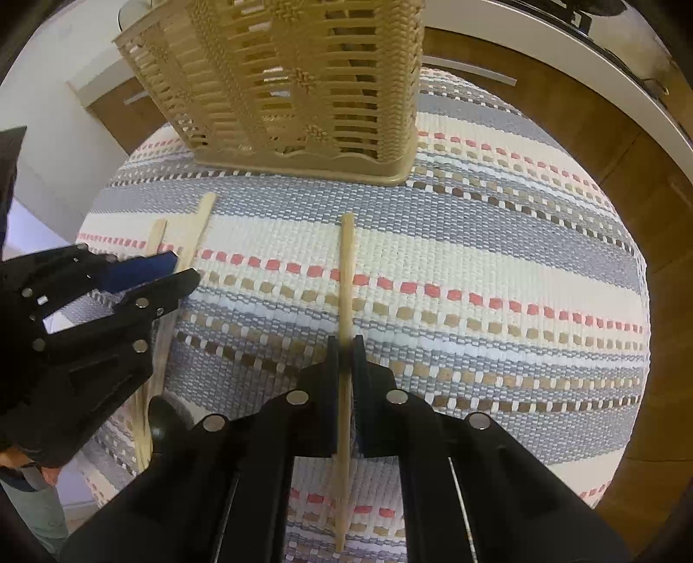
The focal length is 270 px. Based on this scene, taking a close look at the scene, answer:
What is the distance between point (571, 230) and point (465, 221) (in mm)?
91

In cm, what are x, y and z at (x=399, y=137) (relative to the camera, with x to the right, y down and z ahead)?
(2.9, -7.9, 12.9)

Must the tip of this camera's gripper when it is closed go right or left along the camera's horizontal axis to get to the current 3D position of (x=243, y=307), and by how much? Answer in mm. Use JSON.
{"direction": "left", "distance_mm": 61}

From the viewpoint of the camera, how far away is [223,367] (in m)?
0.137

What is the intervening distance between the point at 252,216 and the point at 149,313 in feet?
0.305

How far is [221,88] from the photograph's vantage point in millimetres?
109

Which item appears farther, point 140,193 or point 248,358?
point 140,193

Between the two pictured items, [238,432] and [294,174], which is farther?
[294,174]

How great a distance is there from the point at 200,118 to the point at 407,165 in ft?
0.480

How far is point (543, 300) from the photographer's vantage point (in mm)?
129

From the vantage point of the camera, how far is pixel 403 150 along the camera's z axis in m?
0.140

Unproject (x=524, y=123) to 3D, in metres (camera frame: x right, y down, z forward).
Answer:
(0.170, -0.150, 0.177)

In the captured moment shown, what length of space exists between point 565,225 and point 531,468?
17.5 centimetres

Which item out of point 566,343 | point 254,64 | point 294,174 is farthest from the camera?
point 294,174

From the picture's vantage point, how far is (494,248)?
0.143m

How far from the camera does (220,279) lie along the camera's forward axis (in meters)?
0.155

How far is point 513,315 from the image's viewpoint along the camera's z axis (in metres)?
0.129

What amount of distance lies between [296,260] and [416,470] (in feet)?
0.418

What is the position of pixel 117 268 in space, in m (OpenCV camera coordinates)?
(-0.134, -0.008, 0.113)

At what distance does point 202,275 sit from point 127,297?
0.059 meters

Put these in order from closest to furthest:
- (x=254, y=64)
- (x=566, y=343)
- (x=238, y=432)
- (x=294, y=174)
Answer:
(x=238, y=432) → (x=254, y=64) → (x=566, y=343) → (x=294, y=174)

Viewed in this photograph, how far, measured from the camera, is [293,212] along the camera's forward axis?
0.165m

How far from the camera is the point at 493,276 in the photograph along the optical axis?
0.453 ft

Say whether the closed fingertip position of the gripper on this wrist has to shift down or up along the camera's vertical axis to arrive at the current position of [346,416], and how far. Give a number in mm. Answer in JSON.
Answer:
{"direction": "down", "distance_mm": 31}

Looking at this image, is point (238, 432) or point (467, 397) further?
point (467, 397)

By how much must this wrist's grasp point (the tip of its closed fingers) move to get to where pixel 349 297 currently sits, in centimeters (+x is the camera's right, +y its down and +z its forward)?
(0.1, -2.8, 1.2)

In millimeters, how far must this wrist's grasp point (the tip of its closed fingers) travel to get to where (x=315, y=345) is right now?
19
